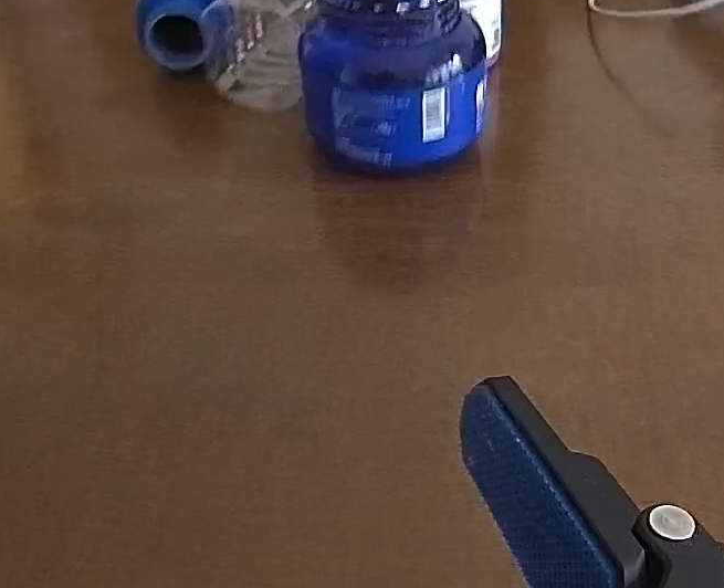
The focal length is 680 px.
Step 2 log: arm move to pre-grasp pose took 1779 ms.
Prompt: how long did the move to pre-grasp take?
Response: The move to pre-grasp took 1779 ms.

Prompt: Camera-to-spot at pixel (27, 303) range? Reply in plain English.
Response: It's 26.5 cm away.

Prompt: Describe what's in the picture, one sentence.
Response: A brown tabletop with a blue jar, a clear plastic item and a blue hollow cylindrical object near the top edge, and a black gripper finger with a blue textured pad at the lower right.

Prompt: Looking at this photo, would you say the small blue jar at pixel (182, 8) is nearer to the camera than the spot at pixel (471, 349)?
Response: no

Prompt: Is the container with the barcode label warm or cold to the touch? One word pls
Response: Unknown

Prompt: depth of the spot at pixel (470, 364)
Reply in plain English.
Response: It's roughly 23.8 cm from the lens.

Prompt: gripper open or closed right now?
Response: I can't tell for sure, since only one finger is in view.

